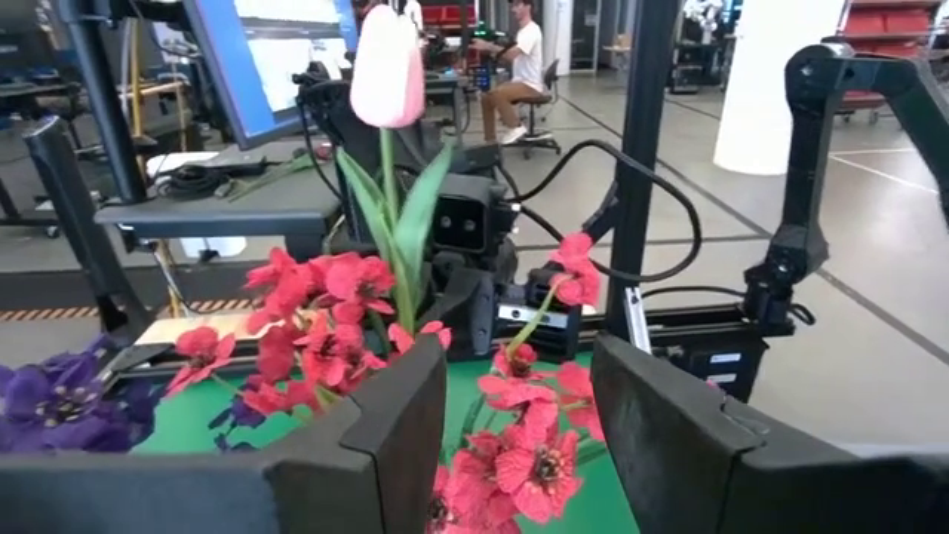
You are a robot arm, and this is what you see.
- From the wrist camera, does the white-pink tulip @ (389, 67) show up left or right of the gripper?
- left
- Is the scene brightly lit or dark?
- Brightly lit
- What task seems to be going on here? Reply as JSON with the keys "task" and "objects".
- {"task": "handling or arranging flowers with a gripper", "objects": "artificial-looking flowers"}
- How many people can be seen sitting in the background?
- One person
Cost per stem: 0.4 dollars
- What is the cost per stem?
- The cost per stem is 0.4 dollars.
